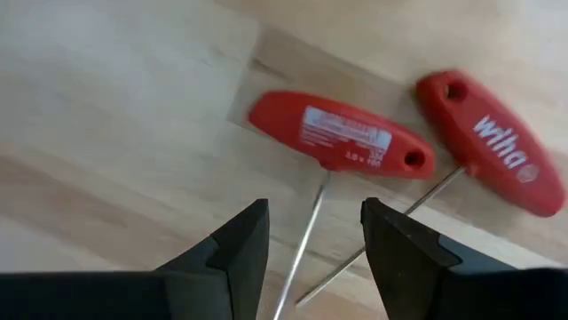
> How far from the camera would you say point (377,137) is in centimeters? Return JSON.
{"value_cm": 11.7}
> is point (543,155) further away than 5 centimeters from cam
Return JSON.
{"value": true}
> Check whether point (182,89) lies at a greater depth than point (120,293). Return JSON.
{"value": true}
> At what distance from the camera does point (103,223) appear in centimeters? Return JSON.
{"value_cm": 14.4}
> Give an estimate of the distance between point (139,227) and point (66,53). In centimeters, please. Return JSON.
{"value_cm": 8.9}
